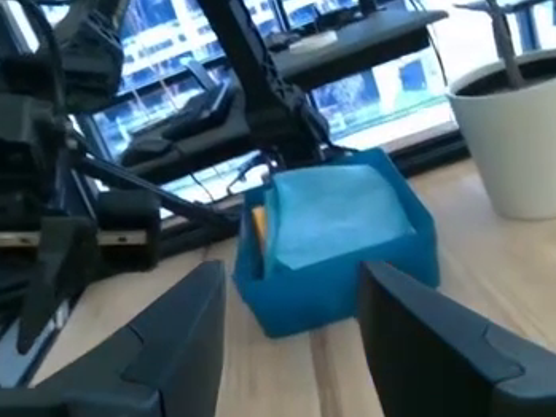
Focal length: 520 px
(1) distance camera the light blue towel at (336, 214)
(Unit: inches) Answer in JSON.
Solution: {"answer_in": 21.5}
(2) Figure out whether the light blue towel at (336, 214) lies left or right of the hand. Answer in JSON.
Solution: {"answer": "right"}
